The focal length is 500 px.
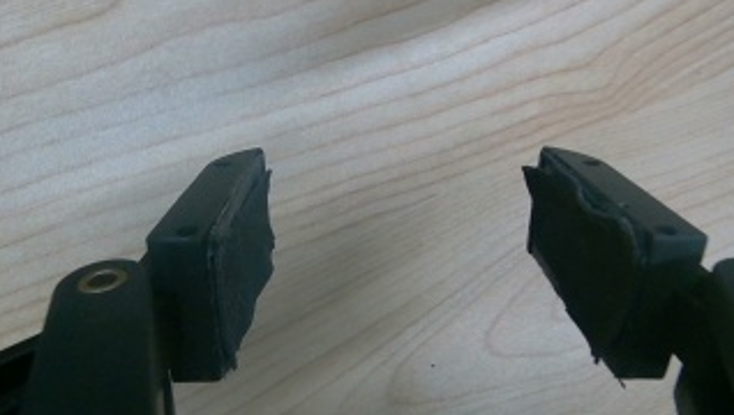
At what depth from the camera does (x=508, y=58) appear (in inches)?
5.93

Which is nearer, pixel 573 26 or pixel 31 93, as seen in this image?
pixel 31 93

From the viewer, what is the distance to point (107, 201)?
0.132 m

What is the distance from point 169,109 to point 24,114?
0.124 feet

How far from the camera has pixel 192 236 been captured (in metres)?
0.075

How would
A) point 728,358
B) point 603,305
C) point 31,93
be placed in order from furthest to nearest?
1. point 31,93
2. point 603,305
3. point 728,358

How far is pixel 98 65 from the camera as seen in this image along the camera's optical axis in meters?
0.137

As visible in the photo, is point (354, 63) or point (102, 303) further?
point (354, 63)

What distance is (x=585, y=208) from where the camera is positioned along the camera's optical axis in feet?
0.283

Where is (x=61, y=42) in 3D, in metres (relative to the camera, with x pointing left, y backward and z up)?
(0.084, -0.136, 0.046)

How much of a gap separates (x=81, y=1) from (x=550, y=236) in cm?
13.8

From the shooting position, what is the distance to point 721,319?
2.58 inches

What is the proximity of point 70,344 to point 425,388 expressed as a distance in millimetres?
95

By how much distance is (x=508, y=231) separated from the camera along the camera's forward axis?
0.143 meters

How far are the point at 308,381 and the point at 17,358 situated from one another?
0.074 metres

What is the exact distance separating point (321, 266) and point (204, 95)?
0.058 meters

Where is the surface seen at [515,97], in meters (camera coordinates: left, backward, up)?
(-0.044, -0.149, 0.033)

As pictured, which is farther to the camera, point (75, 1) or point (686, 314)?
point (75, 1)

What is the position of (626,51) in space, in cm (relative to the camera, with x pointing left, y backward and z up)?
(-8.2, -15.6, 4.9)

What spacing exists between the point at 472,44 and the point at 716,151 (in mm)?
83

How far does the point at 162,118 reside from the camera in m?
0.136

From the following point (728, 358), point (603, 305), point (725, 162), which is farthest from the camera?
point (725, 162)

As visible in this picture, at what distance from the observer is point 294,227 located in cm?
13.6
